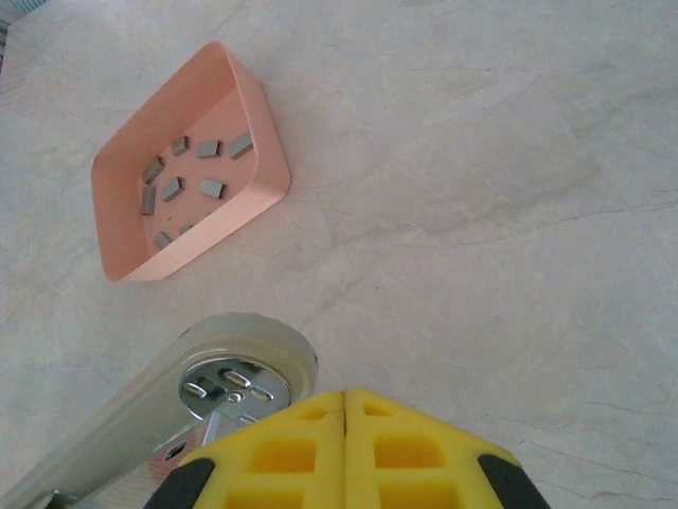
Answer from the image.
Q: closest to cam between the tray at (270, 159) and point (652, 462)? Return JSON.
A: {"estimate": "point (652, 462)"}
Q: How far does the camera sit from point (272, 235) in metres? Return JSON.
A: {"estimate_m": 0.307}
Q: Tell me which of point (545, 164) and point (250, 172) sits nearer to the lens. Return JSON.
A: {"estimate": "point (545, 164)"}
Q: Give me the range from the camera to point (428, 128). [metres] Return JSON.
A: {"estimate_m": 0.252}
